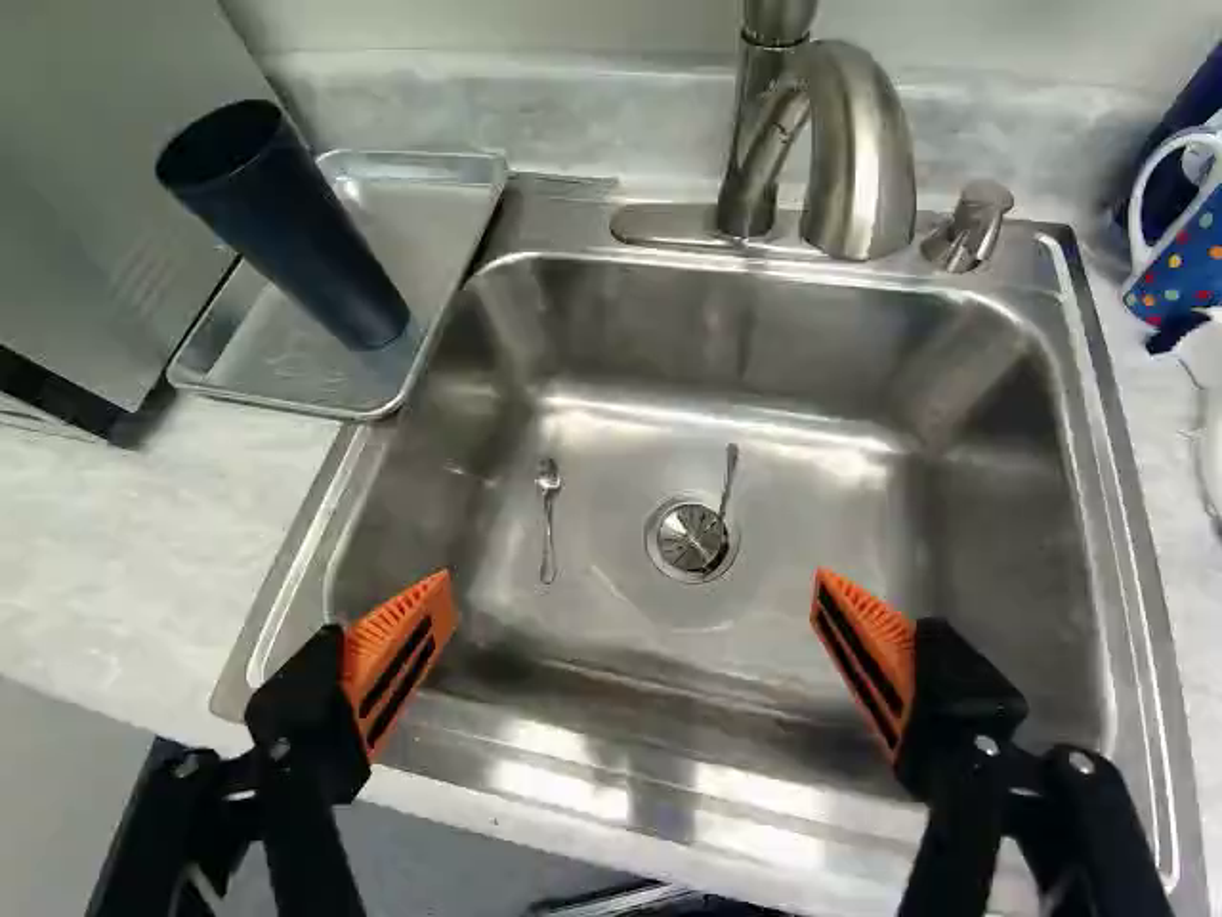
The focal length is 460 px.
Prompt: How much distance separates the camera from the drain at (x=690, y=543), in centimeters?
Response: 56.2 cm

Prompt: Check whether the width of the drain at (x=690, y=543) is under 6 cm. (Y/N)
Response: N

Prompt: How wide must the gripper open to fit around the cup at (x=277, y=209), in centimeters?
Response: 7.6 cm

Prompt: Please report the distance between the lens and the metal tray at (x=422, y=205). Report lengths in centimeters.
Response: 50.3 cm

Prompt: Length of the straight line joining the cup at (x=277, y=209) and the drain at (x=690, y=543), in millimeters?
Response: 481 mm

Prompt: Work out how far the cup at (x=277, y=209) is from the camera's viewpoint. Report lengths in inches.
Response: 11.7 in

